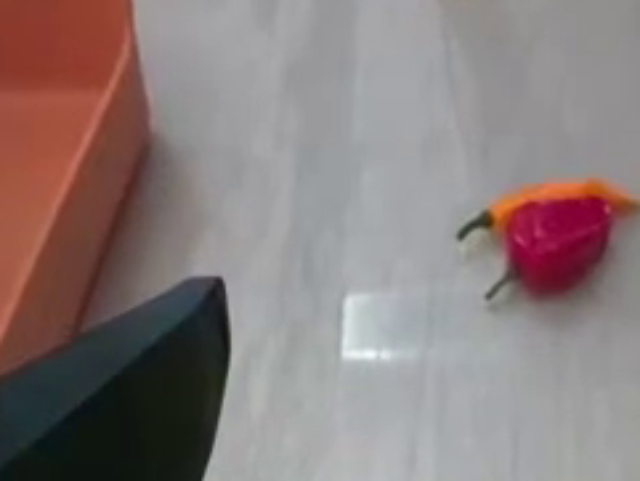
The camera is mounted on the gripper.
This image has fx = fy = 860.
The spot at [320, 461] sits 25.8 centimetres from the camera.
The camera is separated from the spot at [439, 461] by 25.1 centimetres.
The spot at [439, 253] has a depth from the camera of 29.5 centimetres.
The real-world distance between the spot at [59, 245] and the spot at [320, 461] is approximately 10.0 centimetres.
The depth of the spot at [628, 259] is 28.0 centimetres.
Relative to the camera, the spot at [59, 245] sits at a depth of 26.8 centimetres.
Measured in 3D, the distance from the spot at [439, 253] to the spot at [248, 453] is 9.0 centimetres.
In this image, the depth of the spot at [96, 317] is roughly 30.2 centimetres.
